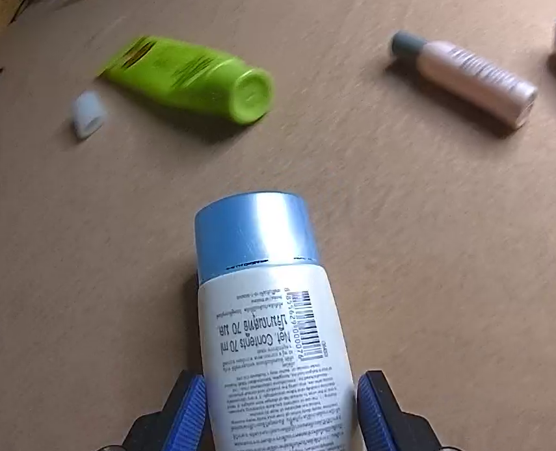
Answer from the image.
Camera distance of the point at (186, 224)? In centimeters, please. Depth: 17.9 cm.
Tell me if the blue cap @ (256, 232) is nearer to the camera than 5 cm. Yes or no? No
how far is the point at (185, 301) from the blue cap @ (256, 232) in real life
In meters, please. ~0.056 m
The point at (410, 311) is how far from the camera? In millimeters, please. Its depth is about 134 mm.
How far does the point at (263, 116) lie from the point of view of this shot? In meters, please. It's 0.193 m away.
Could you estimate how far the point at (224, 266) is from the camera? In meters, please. 0.126 m, roughly.
